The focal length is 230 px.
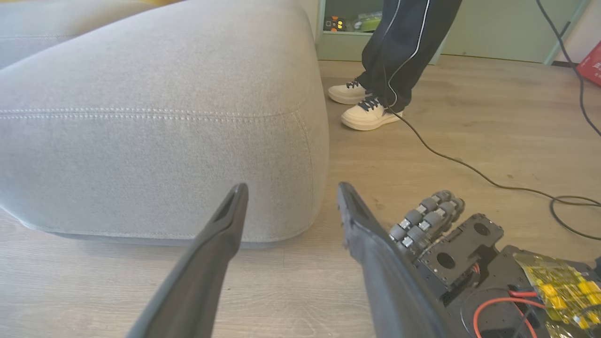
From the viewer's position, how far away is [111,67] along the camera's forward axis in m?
0.322

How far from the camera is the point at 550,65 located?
5.797 feet

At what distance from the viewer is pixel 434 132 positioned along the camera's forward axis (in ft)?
3.078

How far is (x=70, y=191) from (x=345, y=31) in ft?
5.060

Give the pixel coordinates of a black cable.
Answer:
[469,167]

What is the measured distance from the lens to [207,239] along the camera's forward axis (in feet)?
0.234

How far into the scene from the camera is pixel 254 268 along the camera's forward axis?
1.585ft

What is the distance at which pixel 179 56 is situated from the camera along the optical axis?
1.130 ft

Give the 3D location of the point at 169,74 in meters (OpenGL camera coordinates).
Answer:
(-0.177, 0.120, -0.312)

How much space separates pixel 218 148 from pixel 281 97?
0.104m

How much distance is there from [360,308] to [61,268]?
2.012 ft

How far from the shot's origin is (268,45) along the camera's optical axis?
0.398 metres

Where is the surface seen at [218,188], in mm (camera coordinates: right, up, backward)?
(-110, -37, -317)

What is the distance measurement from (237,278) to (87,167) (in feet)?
1.069

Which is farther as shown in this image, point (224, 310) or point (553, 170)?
point (553, 170)

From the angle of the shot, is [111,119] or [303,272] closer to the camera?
[111,119]

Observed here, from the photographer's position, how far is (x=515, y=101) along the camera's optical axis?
121.6 centimetres

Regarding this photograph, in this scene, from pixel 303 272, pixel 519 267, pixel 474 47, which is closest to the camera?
pixel 519 267
